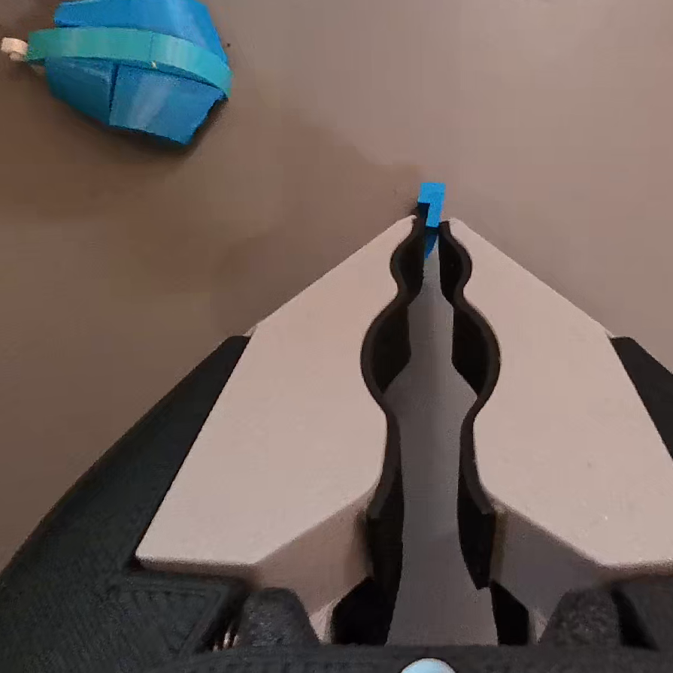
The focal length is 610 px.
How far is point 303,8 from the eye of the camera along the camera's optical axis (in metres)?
0.168

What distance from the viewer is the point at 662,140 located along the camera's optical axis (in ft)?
0.530

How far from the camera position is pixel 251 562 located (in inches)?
2.72

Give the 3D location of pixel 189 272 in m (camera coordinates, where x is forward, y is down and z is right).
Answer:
(0.164, -0.018, -0.036)

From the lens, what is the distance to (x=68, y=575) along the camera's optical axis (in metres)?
0.072

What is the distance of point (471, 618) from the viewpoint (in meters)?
0.155

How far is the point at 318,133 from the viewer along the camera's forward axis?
166 mm

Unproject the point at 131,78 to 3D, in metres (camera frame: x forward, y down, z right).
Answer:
(0.155, -0.065, -0.050)

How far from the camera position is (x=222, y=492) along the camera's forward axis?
3.05 inches

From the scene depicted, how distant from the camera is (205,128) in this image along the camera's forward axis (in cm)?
16.7

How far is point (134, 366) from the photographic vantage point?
16.3 centimetres

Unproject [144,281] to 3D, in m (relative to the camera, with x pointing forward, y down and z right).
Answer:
(0.164, -0.015, -0.047)
